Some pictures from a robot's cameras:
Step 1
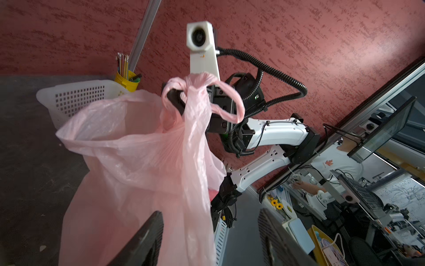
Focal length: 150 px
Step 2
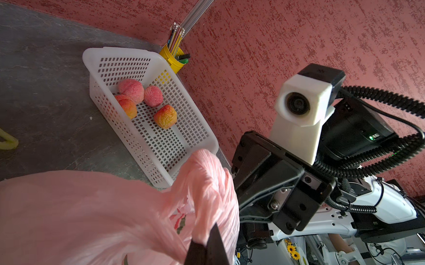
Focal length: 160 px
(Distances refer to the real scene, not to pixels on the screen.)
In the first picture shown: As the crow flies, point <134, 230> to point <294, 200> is 50.7 in.
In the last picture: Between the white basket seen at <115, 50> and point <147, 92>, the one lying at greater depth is point <147, 92>.
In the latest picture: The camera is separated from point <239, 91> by 29.4 in.
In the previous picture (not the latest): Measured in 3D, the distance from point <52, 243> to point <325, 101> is 37.6 in.
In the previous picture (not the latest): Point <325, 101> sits 25.9 in from the camera.
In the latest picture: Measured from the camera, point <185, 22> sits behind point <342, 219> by 13.8 in.
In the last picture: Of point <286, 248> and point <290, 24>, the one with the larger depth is point <286, 248>.
